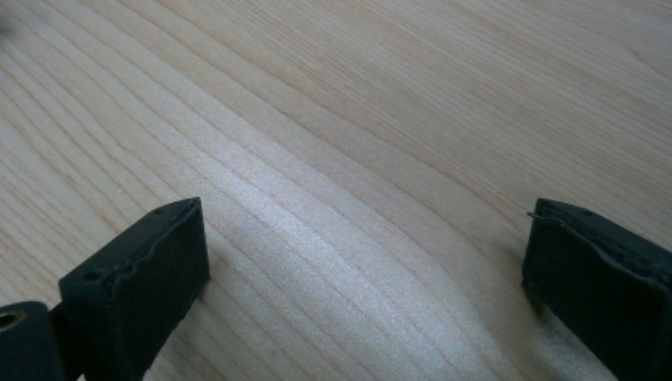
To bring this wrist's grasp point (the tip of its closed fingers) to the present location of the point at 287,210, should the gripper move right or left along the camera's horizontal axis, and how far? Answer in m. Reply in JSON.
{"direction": "left", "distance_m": 0.023}

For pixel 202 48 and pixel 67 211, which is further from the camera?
pixel 202 48

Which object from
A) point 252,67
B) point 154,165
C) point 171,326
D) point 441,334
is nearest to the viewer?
point 171,326

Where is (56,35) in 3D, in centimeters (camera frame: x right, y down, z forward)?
(-11.7, -6.5, 14.4)

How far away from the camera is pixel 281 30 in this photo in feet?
0.473

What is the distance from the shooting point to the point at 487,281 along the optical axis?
0.096 metres

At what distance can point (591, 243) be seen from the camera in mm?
65

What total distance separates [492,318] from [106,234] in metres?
0.113

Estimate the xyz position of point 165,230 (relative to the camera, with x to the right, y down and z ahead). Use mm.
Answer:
(-34, 8, 69)

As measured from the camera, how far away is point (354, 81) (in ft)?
0.430

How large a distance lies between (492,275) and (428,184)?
0.032 meters

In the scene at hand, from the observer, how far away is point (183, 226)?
7.4 cm

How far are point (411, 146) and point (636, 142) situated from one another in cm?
7.8

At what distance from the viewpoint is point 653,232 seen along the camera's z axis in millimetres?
102

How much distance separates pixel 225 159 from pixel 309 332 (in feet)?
0.202

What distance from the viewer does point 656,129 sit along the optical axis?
120mm

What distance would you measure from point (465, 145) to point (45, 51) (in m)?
0.169

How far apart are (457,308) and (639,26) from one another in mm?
147

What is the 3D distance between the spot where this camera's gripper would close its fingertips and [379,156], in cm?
1.9

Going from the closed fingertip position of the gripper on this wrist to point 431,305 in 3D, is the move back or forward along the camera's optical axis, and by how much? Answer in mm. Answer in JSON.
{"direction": "back", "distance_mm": 19}

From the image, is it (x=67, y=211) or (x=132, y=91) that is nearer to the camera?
(x=67, y=211)

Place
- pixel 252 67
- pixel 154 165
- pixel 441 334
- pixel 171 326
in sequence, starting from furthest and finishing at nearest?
1. pixel 252 67
2. pixel 154 165
3. pixel 441 334
4. pixel 171 326

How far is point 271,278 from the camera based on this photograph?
0.319ft

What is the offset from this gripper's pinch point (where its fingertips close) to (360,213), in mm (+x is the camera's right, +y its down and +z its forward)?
(-1, 1, -6)

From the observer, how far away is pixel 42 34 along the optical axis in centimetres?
14.4

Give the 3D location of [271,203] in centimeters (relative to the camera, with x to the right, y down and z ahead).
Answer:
(-2.0, 0.4, 10.8)

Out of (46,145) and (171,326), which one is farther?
(46,145)
